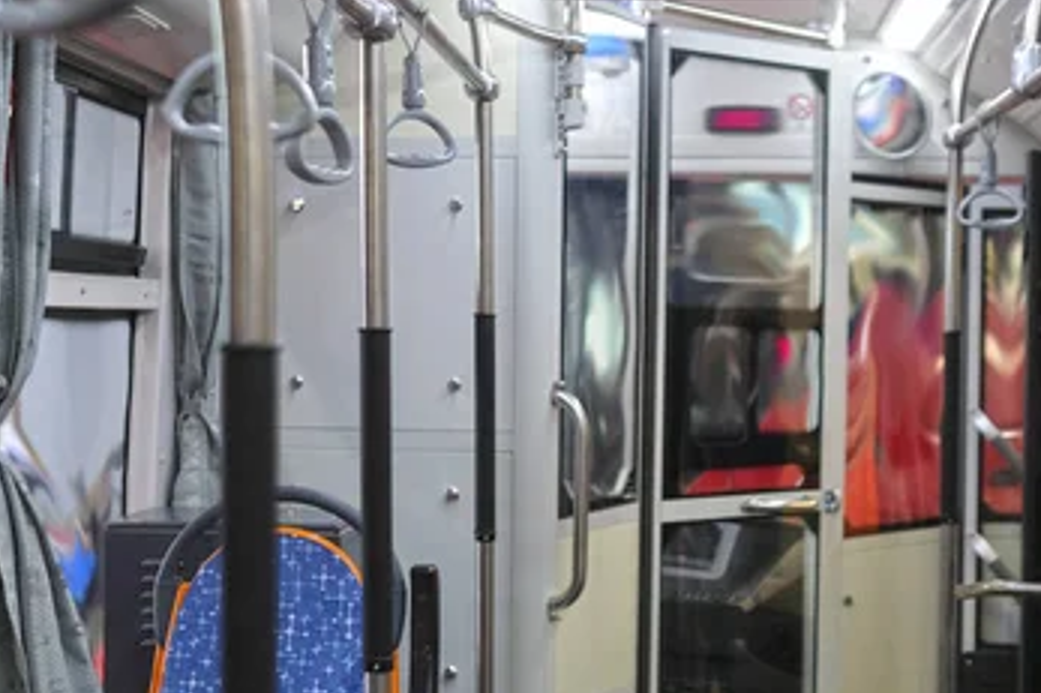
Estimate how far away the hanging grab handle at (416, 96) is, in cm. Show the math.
Edge pixels: (409, 44), (452, 162)
Actual size ≈ 25.1 cm
Apparent size = √((452 - 409)² + (162 - 44)²) = 126 px
Focal length ≈ 1320 px
Distance from the camera = focal length × actual size / apparent size = 1320 × 25.1 / 126 = 263.0 cm
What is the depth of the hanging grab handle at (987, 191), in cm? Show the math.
Edge pixels: (994, 130), (964, 226)
Actual size ≈ 26.7 cm
Apparent size = √((994 - 964)² + (226 - 130)²) = 101 px
Distance from the camera = focal length × actual size / apparent size = 1320 × 26.7 / 101 = 349.0 cm
